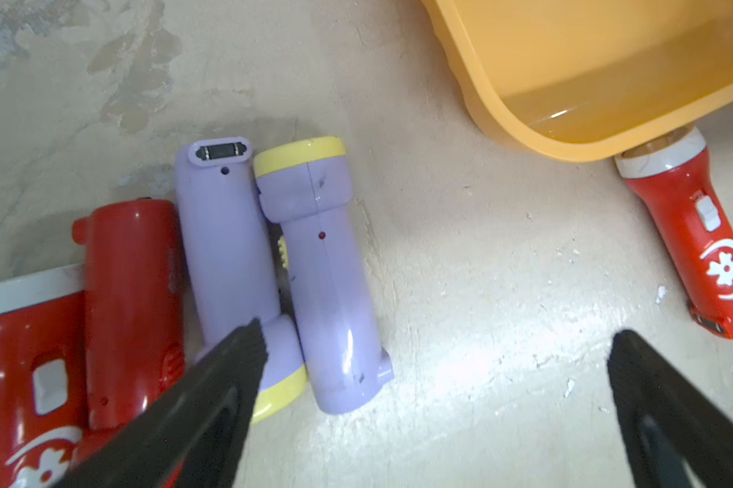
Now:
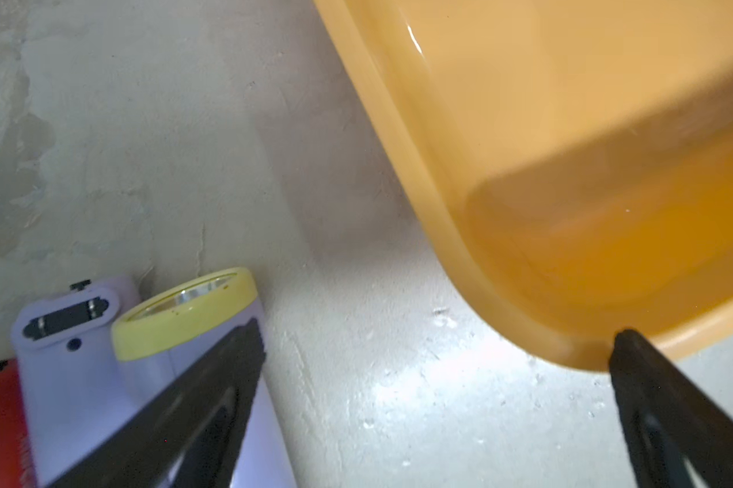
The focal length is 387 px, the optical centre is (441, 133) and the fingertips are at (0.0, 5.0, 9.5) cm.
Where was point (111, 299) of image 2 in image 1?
[247, 145]
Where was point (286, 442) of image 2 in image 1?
[360, 269]
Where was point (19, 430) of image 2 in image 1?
[169, 241]
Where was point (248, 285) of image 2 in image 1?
[342, 145]
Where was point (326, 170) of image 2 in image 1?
[387, 83]
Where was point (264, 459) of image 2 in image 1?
[348, 272]
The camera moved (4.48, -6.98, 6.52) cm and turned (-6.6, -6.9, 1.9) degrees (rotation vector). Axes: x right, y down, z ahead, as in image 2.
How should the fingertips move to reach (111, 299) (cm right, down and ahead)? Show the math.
Same point in image 1: (247, 145)
Lens distortion: small
Corrected for the turn = (247, 145) rotated by (6.6, 6.9, -1.9) degrees = (302, 106)
Shift in y = 106 − 299 = -193 px
Pixels from centre = 106 − 133 = -27 px
Depth = (focal length × move down − pixels from centre × move ahead) / shift = (387 × (-6.98) − (-27) × 6.52) / (-193) = (-2701.26 − (-176.04)) / (-193) = -2525.22 / (-193) = 13.1 cm
Right of the camera ≈ -11.2 cm
Down from the camera ≈ 5.3 cm
From the fingertips = (right, down, depth) − fingertips = (-11.2, 5.3, 13.1) − (0.0, 5.0, 9.5) = (-11.2, 0.3, 3.6) cm
Between the fingers? no
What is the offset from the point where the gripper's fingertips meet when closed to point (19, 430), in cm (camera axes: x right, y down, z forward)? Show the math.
Same point in image 1: (169, 241)
Lens distortion: small
Corrected for the turn = (169, 241) rotated by (6.6, 6.9, -1.9) degrees = (242, 196)
Shift in y = 196 − 430 = -234 px
Pixels from centre = 196 − 133 = 63 px
Depth = (focal length × move down − pixels from centre × move ahead) / shift = (387 × (-6.98) − 63 × 6.52) / (-234) = (-2701.26 − 410.76) / (-234) = -3112.02 / (-234) = 13.3 cm
Right of the camera ≈ -14.5 cm
Down from the camera ≈ 9.7 cm
From the fingertips = (right, down, depth) − fingertips = (-14.5, 9.7, 13.3) − (0.0, 5.0, 9.5) = (-14.5, 4.7, 3.8) cm
Between the fingers? no
